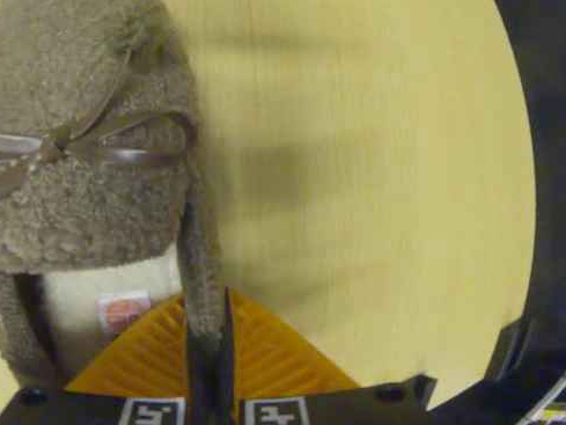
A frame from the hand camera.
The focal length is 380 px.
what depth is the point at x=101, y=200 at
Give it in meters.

0.09 m.

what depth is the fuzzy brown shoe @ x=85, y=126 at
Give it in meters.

0.09 m.

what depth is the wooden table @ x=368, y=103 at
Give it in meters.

0.22 m.

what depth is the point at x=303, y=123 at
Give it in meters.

0.20 m.

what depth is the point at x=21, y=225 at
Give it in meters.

0.08 m.

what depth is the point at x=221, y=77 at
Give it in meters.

0.18 m.

